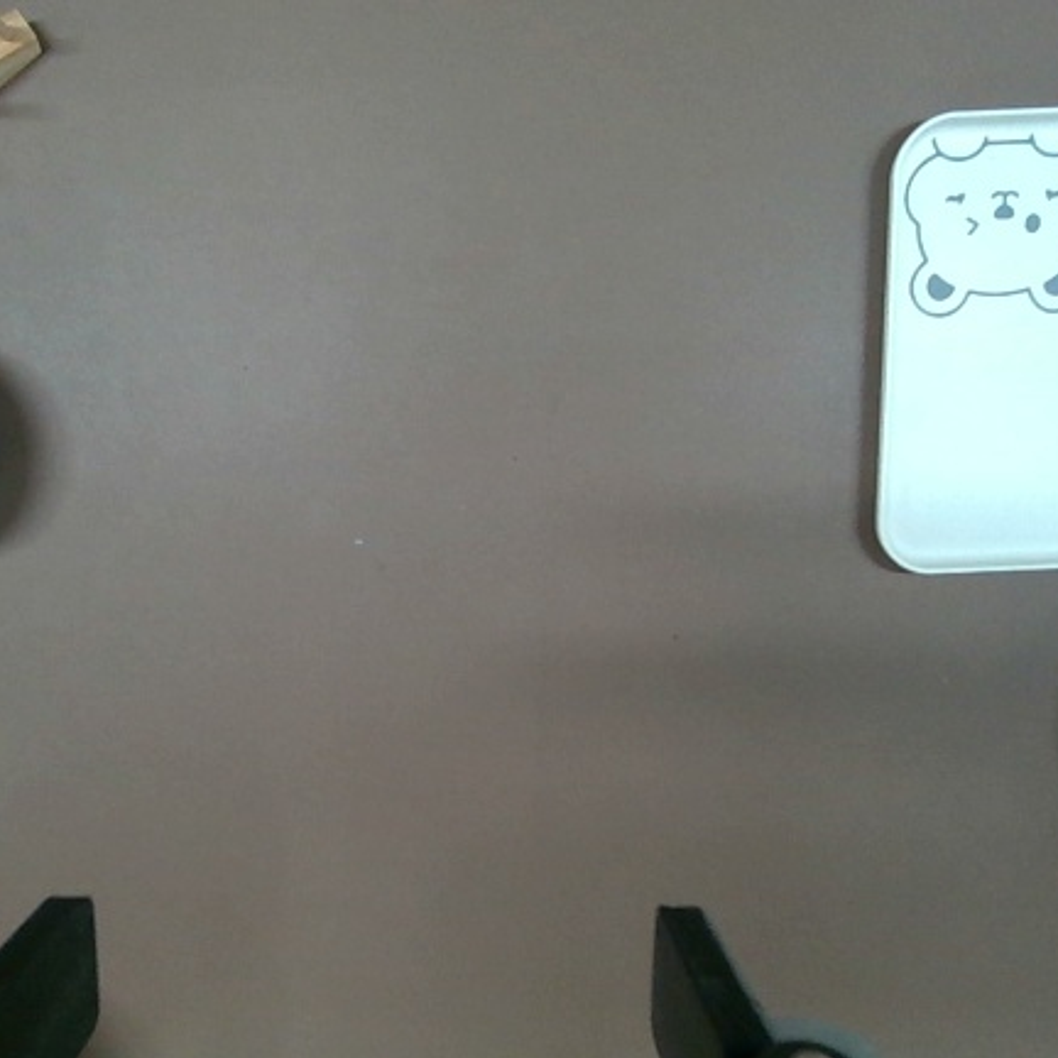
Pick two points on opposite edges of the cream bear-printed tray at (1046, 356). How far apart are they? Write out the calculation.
Real span ≈ 26.6 cm
Edge pixels: (1044, 111), (1044, 566)
Apparent span = 566 - 111 = 455 px
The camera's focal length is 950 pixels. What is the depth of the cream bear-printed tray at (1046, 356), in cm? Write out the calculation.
Depth = focal length * real span / apparent span = 950 * 26.6 / 455 = 55.5 cm
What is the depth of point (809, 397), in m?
0.575
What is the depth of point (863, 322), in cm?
56.6
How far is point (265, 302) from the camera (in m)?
0.569
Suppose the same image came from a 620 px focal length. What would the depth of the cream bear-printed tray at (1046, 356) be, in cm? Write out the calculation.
Depth = focal length * real span / apparent span = 620 * 26.6 / 455 = 36.2 cm
